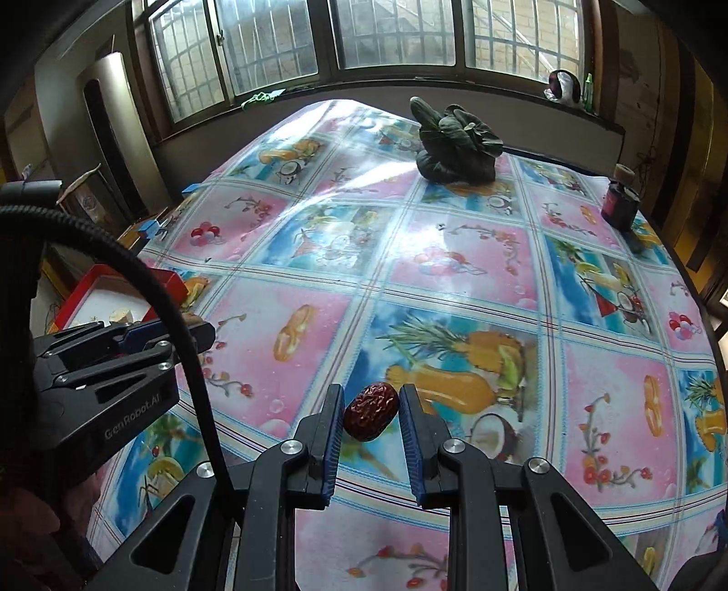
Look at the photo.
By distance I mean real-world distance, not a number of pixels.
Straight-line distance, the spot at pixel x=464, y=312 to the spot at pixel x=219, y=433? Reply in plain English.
Close to 19.9cm.

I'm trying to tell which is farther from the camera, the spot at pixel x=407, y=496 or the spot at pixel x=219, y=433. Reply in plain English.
the spot at pixel x=219, y=433

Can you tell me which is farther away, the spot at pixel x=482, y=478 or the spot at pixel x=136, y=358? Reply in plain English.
That's the spot at pixel x=136, y=358.

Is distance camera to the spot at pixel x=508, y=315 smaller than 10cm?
no

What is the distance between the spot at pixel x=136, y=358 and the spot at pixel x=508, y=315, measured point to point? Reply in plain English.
Around 24.3cm.

